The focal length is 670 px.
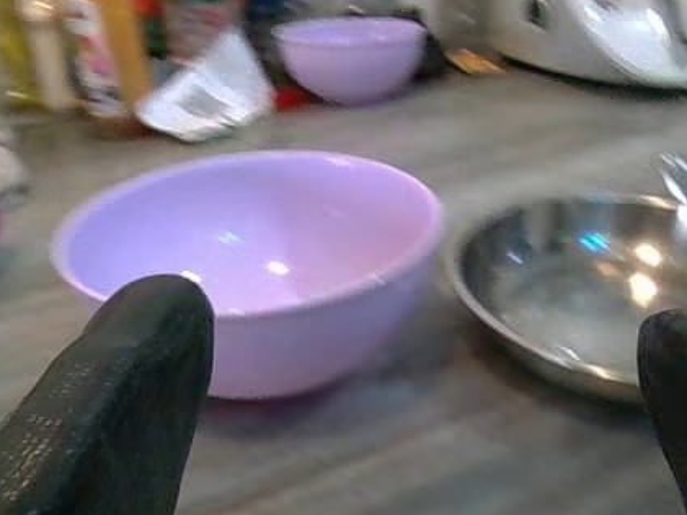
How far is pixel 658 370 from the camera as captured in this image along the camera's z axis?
3.59 inches

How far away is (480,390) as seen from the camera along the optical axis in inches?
9.95

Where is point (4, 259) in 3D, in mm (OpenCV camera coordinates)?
(-188, 2, 380)

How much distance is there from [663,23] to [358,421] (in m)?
0.521

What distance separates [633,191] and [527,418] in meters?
0.239

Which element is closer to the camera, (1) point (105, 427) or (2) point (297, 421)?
(1) point (105, 427)

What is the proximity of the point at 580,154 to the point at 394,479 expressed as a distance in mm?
343

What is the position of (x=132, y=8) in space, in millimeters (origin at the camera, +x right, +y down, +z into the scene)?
(-166, -197, 542)

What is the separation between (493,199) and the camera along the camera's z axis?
0.416 metres

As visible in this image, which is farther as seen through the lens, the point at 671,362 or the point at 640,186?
the point at 640,186

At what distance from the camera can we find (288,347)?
21.1cm

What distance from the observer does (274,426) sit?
0.799 feet

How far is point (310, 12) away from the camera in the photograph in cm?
69.0

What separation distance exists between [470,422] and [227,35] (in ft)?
1.571

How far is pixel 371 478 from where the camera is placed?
8.64 inches

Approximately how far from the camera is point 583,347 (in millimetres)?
270

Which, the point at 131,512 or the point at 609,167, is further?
the point at 609,167

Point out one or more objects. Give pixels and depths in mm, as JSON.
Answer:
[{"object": "steel bowl", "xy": [653, 274], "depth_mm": 305}, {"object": "lilac bowl", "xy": [250, 259], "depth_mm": 308}]
